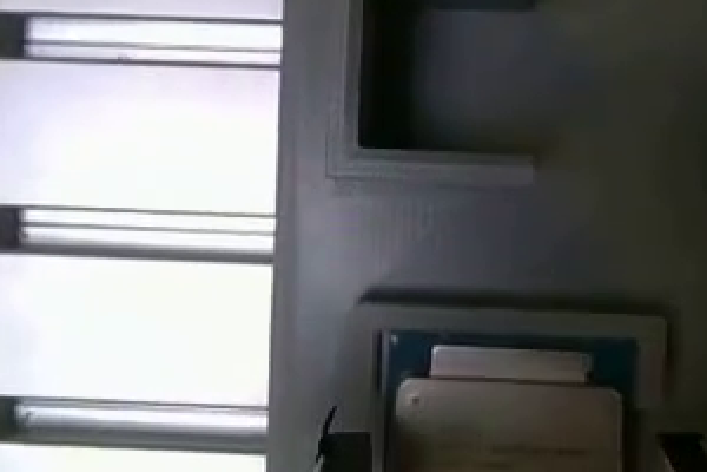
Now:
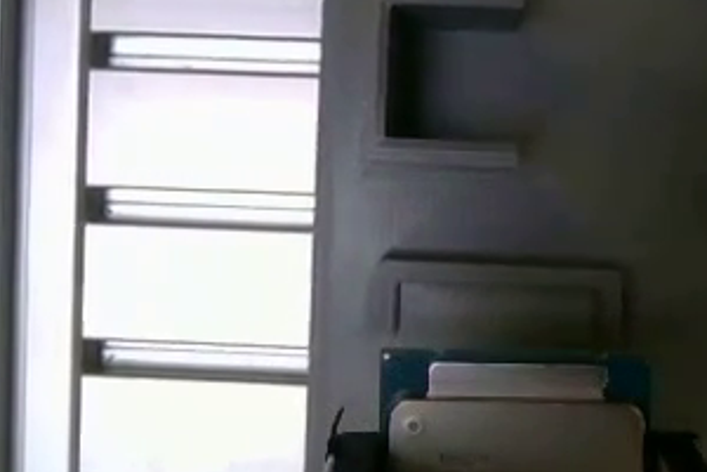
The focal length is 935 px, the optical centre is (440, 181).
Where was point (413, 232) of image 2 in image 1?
[398, 267]
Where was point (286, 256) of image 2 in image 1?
[242, 293]
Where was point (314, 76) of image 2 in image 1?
[275, 68]
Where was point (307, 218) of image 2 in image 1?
[267, 246]
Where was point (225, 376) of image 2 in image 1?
[165, 443]
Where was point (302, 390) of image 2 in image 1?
[261, 459]
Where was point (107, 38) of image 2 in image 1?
[19, 21]
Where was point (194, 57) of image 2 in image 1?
[125, 45]
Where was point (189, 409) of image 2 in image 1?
out of view
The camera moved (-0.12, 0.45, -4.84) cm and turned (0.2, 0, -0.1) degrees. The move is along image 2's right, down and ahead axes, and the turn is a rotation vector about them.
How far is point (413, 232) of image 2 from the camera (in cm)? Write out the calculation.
In image 1: (398, 267)
Lens distortion: small
Without the rotation = (398, 267) rotated by (-0.2, 0, 0.1) degrees = (398, 270)
Parallax in y = 270 − 232 = 38 px
Pixels from centre = 270 − 181 = 89 px
Depth = (focal length × move down − pixels from centre × move ahead) ÷ parallax = (935 × 0.45 − 89 × (-4.84)) ÷ 38 = (420.75 − (-430.76)) ÷ 38 = 851.51 ÷ 38 = 22.4 cm
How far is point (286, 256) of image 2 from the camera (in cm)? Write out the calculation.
In image 1: (242, 293)
Lens distortion: small
Without the rotation = (242, 293) rotated by (-0.2, 0, 0.1) degrees = (242, 296)
Parallax in x = 242 − 286 = -44 px
Pixels from centre = 242 − 440 = -198 px
Depth = (focal length × move right − pixels from centre × move ahead) ÷ parallax = (935 × (-0.12) − (-198) × (-4.84)) ÷ (-44) = (-112.2 − 958.32) ÷ (-44) = -1070.52 ÷ (-44) = 24.3 cm
